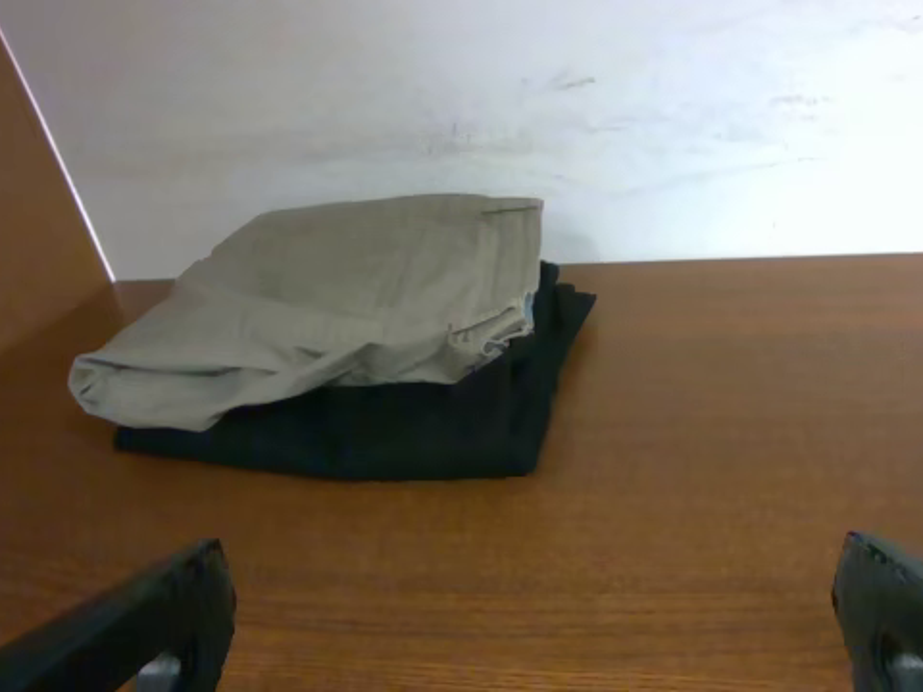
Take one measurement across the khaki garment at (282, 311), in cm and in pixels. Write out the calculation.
Real size ≈ 29.1 cm
Edge pixels: (105, 346), (537, 263)
Size in the image = √((537 - 105)² + (346 - 263)²) = 440 px
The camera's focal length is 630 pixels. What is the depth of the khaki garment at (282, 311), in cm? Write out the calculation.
Depth = focal length × real size / size in the image = 630 × 29.1 / 440 = 41.7 cm
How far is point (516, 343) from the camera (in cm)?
39.8
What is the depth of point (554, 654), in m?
0.265
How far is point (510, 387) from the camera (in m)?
0.375
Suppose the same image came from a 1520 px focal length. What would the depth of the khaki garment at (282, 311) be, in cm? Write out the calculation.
Depth = focal length × real size / size in the image = 1520 × 29.1 / 440 = 100.5 cm
